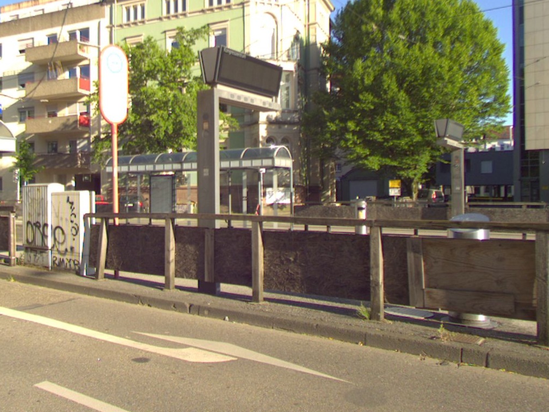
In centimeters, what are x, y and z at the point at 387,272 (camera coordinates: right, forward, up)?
(110, 582, -64)

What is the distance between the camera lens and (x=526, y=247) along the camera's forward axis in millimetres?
5235

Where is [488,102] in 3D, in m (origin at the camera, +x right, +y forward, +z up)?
(13.64, 38.47, 6.62)

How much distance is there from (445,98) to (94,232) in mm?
26517

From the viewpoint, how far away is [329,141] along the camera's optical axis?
3117 cm

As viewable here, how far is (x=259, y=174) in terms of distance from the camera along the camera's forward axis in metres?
20.4

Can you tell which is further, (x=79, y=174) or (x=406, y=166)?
(x=79, y=174)

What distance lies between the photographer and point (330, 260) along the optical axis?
242 inches

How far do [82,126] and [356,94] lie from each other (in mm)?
19709

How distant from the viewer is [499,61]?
3332cm

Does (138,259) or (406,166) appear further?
(406,166)

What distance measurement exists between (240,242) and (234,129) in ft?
97.8

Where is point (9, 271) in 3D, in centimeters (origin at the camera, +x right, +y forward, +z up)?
(-452, 870, -111)

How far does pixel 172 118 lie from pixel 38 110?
17.6m

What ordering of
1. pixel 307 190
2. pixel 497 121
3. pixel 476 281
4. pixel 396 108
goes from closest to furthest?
pixel 476 281 < pixel 396 108 < pixel 497 121 < pixel 307 190

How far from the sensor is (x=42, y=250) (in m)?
8.78

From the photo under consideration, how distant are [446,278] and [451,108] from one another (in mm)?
30403

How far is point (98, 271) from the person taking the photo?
27.3 feet

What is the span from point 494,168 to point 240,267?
6818cm

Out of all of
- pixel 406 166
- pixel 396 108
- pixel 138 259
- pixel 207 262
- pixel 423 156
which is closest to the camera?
pixel 207 262

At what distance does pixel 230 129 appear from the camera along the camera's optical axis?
36.0 metres

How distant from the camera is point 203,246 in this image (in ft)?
23.1

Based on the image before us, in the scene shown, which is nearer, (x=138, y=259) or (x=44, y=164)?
(x=138, y=259)
